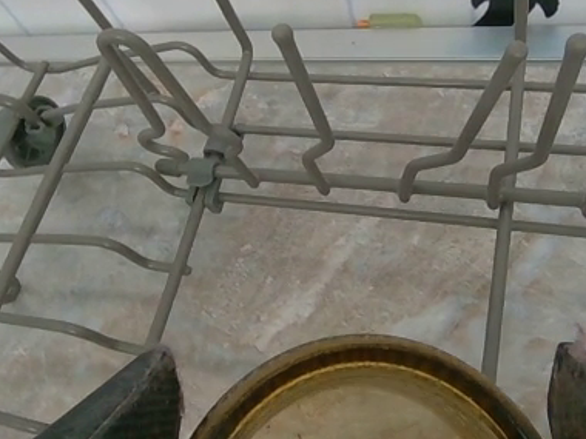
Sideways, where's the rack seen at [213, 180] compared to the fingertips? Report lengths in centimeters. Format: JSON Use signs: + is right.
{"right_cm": -5.4}
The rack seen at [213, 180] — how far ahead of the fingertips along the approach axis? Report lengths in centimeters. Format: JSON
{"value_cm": 12.4}
